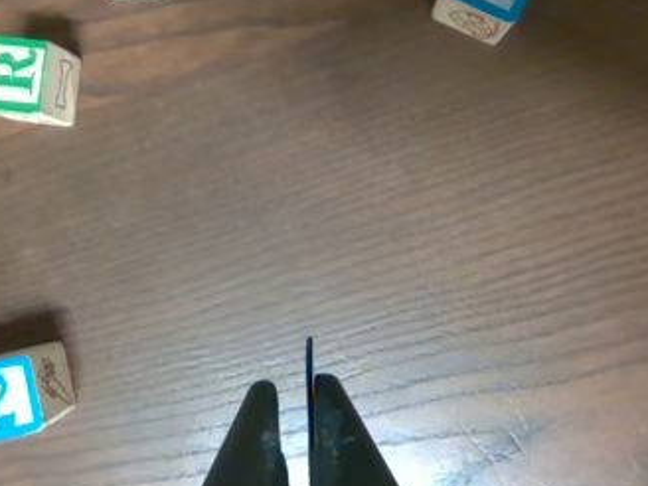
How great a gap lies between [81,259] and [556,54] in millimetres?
218

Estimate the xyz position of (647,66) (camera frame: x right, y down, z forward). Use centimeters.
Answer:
(13.0, -7.2, 26.3)

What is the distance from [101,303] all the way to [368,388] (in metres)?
0.119

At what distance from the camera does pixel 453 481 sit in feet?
0.888

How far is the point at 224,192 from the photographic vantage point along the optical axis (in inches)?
10.65

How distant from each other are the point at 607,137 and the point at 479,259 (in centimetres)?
7.2

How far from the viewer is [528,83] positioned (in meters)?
0.265

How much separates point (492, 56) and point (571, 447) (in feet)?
0.530

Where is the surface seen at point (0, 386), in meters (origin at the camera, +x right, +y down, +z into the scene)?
(-0.126, 0.056, 0.245)

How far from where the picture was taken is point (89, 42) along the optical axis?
10.66 inches

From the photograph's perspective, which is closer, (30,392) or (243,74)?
(30,392)

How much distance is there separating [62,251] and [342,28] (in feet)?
0.507

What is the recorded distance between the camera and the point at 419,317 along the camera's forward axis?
26.9cm

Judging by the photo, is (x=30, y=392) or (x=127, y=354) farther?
(x=127, y=354)

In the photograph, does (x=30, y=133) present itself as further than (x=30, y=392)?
Yes

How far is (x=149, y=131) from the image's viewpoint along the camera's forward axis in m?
0.271

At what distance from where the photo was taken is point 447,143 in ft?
0.875

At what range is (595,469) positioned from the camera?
0.268m

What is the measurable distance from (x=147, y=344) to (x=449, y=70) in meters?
0.172

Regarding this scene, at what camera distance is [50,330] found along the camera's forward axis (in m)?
0.275

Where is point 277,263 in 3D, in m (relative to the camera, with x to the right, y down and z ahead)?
(-0.020, 0.008, 0.271)
